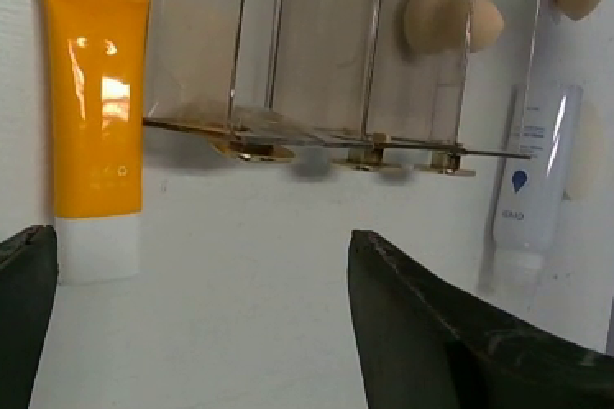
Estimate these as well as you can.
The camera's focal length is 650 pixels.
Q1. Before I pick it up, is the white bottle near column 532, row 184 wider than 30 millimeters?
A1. yes

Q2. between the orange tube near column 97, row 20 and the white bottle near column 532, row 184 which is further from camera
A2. white bottle

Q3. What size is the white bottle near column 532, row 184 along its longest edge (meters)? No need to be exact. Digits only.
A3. 0.16

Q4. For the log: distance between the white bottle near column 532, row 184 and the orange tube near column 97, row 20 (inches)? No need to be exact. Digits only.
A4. 14

